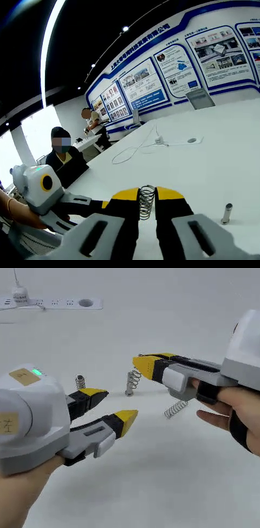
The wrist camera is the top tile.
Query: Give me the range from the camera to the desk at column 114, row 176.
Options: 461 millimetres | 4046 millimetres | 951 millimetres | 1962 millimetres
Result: 461 millimetres
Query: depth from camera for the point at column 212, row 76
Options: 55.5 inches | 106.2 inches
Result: 55.5 inches
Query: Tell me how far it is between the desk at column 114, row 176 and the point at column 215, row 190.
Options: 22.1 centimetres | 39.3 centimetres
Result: 39.3 centimetres
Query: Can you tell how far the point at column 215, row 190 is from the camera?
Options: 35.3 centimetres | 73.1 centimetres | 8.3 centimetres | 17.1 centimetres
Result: 17.1 centimetres
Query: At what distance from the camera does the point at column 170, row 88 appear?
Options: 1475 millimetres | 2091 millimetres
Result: 2091 millimetres
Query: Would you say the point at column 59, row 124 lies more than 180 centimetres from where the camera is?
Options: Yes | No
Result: Yes
